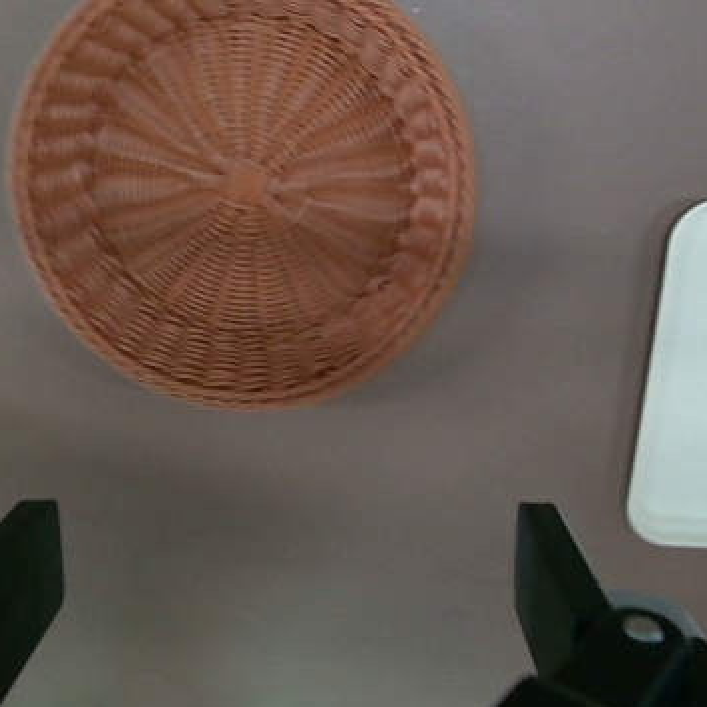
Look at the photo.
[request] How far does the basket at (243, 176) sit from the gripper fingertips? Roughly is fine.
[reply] 38 cm
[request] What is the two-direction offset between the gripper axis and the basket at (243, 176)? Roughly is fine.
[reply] left: 6 cm / up: 5 cm
